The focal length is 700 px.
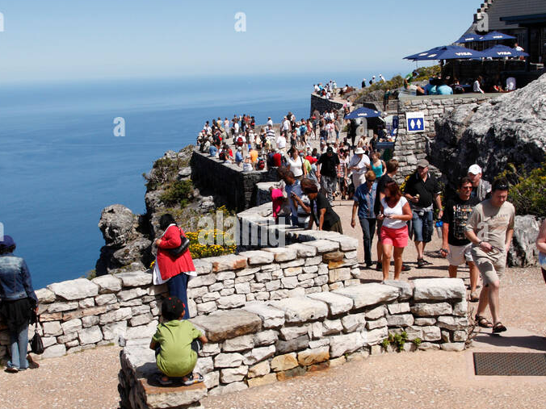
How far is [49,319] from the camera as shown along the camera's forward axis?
31.9ft

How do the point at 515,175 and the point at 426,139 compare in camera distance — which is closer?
the point at 515,175

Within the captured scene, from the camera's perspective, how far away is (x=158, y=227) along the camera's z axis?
119 ft

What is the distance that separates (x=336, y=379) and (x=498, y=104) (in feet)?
50.0

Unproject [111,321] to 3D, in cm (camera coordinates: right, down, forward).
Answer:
(-241, 174, 1027)

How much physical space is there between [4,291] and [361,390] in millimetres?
4811

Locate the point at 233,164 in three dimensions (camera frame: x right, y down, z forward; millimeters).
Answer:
(-1834, -1842, 32925)

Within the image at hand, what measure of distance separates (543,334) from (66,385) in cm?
628

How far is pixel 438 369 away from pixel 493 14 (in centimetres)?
3521

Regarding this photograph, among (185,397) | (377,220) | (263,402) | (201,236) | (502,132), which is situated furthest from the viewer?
(502,132)

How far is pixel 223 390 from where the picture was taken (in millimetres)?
7468

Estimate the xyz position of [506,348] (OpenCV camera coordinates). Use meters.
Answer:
(2.90, 1.80, 8.77)

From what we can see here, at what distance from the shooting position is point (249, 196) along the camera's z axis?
2954 centimetres

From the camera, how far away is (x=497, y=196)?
926cm

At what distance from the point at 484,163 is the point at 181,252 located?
12250 millimetres

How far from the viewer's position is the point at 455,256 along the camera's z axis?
34.2 feet

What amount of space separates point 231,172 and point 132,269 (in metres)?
7.05

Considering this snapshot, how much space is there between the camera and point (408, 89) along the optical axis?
3438 centimetres

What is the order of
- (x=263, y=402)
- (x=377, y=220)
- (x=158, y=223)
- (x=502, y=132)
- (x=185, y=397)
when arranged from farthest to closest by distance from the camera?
(x=158, y=223)
(x=502, y=132)
(x=377, y=220)
(x=263, y=402)
(x=185, y=397)

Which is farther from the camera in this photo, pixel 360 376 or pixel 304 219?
pixel 304 219

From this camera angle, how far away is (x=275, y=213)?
45.9 feet

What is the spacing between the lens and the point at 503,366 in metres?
8.22

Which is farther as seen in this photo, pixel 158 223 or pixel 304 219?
pixel 158 223
